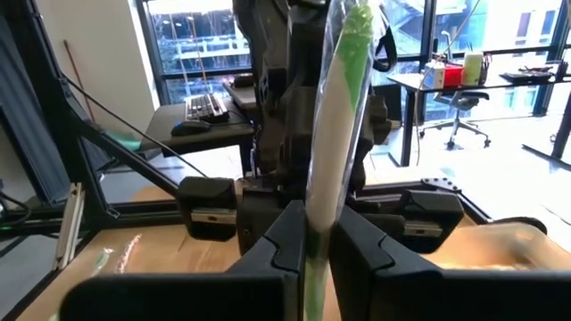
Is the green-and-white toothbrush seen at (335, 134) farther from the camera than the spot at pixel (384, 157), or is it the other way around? The spot at pixel (384, 157)
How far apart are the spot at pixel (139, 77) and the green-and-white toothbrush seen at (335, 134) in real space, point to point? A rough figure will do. ~12 ft
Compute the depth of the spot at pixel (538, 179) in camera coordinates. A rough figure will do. ~8 ft
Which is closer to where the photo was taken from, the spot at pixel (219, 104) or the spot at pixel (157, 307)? The spot at pixel (157, 307)
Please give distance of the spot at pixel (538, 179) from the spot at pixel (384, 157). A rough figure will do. ~4 ft
